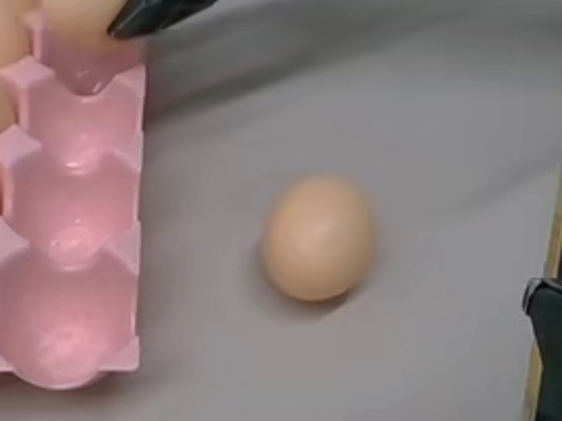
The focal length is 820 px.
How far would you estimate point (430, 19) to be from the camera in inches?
16.61

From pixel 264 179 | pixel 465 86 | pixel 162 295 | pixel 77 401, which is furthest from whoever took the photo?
pixel 465 86

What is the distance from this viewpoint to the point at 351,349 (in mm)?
267

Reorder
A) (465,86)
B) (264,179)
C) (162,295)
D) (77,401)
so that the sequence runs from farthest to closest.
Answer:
(465,86) → (264,179) → (162,295) → (77,401)

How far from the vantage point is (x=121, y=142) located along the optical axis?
0.291 metres

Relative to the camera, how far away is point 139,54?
1.087 ft

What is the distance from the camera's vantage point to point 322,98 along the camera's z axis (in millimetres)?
368

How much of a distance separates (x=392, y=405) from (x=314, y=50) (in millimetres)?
196

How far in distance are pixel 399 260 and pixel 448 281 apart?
1.9cm

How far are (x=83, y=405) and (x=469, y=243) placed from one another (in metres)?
0.151

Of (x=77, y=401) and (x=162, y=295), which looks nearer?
(x=77, y=401)

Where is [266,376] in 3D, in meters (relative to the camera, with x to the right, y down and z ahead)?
(-0.005, 0.052, 0.257)

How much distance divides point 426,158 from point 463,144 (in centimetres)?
2.0

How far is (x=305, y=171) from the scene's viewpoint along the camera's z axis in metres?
0.332

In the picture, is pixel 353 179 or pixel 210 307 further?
pixel 353 179

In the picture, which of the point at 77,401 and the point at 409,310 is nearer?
the point at 77,401

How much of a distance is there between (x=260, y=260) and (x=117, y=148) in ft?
0.212

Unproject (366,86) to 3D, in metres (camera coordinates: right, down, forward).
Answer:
(0.037, -0.055, 0.378)

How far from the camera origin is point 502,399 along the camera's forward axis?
25.8 centimetres

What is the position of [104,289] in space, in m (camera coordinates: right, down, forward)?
(-0.055, 0.025, 0.250)

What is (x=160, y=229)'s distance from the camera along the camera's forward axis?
0.303 metres

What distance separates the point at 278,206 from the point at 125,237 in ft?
0.173

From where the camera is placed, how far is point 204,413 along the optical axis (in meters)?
0.244
